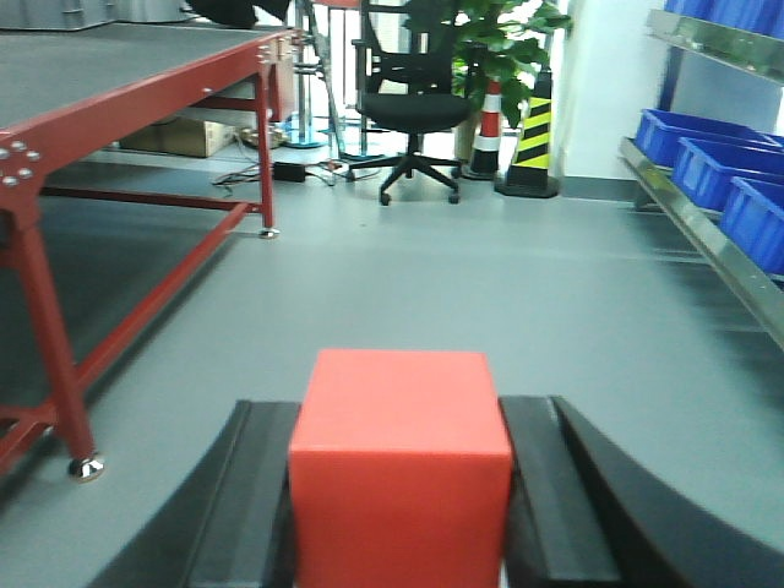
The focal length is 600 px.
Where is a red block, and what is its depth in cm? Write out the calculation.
Location: (401, 450)
Endpoints: (290, 468), (510, 468)
Size in the image = 510 - 290 = 220 px
Actual size ≈ 3.3 cm
Distance from the camera = focal length * actual size / size in the image = 600 * 3.3 / 220 = 9.0 cm
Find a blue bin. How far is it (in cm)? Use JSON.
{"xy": [752, 219], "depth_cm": 169.1}
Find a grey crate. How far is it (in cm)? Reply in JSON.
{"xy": [39, 18], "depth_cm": 225.4}
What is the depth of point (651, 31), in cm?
257.5
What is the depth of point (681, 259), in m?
2.475
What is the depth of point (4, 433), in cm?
135.4
